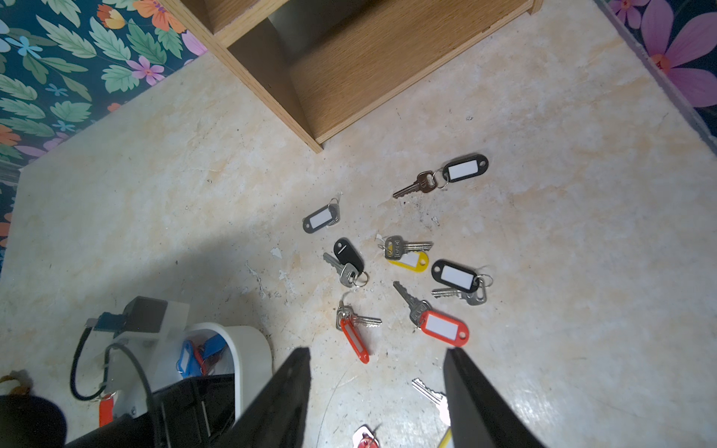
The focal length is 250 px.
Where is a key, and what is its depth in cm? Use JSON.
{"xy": [397, 246], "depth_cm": 28.5}
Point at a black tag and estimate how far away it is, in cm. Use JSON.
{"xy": [347, 255], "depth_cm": 30.0}
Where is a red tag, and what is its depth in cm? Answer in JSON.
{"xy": [439, 325], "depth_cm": 25.3}
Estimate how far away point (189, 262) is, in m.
0.378
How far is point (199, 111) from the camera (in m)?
0.453
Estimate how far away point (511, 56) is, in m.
0.299
